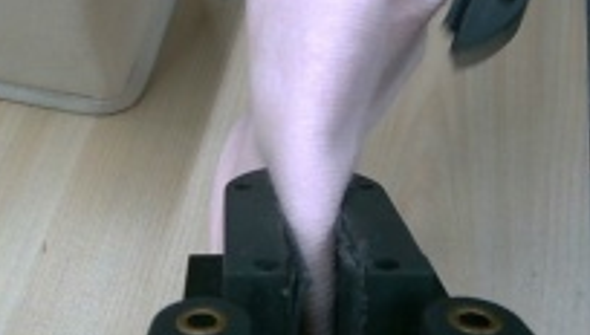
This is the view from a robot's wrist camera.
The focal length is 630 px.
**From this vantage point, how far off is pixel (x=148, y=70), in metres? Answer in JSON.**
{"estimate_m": 0.246}

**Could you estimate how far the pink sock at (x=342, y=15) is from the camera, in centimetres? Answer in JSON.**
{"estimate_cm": 9.0}

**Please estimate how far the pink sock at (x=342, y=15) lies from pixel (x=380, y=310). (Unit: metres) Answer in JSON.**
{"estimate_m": 0.041}

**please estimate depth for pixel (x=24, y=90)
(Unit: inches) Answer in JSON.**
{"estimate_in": 9.2}

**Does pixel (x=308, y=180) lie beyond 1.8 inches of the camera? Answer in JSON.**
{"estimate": true}

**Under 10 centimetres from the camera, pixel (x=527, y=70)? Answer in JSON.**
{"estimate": false}

